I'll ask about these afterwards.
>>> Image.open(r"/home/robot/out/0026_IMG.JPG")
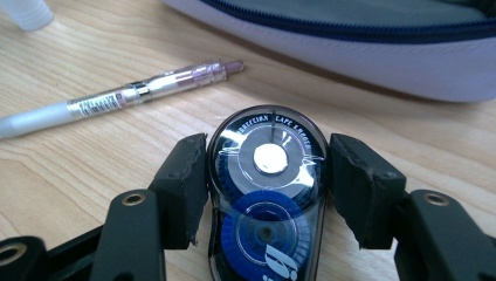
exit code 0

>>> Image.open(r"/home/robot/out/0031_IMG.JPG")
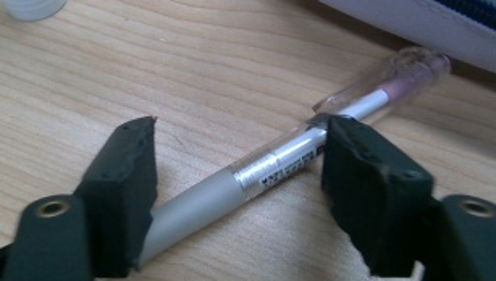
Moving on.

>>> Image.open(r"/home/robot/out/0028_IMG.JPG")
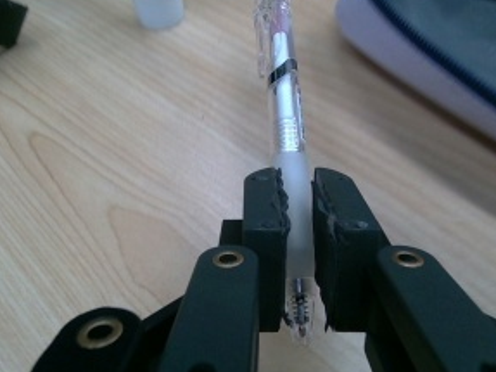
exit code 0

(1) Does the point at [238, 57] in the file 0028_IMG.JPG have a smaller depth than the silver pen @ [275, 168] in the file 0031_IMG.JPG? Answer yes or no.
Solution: no
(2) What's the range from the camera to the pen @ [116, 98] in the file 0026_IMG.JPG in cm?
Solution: 14 centimeters
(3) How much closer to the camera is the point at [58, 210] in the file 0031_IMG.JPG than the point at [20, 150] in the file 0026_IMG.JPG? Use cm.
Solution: 8 centimeters
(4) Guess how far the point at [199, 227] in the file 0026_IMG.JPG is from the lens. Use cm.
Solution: 9 centimeters
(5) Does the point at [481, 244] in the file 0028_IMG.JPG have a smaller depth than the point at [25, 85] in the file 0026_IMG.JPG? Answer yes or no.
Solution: yes
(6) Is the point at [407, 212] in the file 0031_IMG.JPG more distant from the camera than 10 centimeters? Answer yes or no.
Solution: no
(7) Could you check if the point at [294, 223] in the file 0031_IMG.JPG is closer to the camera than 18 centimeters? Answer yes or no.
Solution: yes
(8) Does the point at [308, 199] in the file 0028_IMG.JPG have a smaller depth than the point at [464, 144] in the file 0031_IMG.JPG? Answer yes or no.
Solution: yes
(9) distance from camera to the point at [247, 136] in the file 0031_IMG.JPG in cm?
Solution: 12 centimeters
